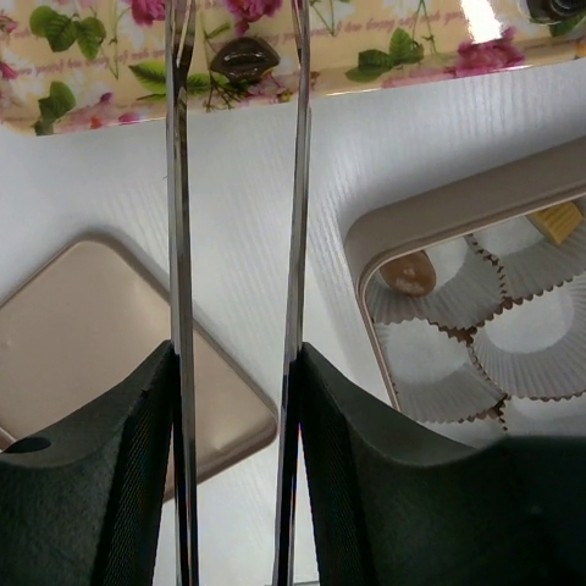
**Question:** To open up the sideways distance to the white paper cup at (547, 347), should the arm shift right or left as seen by the wrist camera?
**Answer:** left

**Question:** Would the test x < width / 2 evaluate to true for the white paper cup?
**Answer:** no

